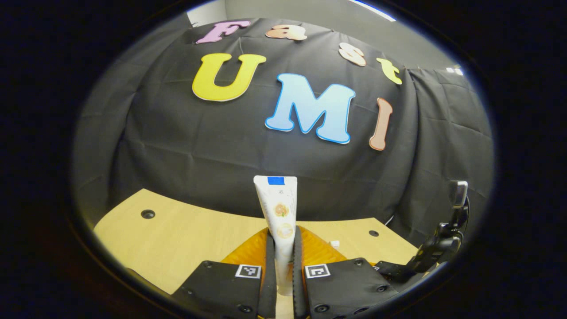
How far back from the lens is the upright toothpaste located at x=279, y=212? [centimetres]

10.0 centimetres

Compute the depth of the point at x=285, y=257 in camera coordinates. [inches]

3.7 inches

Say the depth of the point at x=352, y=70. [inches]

23.2 inches

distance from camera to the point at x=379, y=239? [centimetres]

42.8 centimetres

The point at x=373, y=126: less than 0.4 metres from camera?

no

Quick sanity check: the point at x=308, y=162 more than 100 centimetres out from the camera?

no

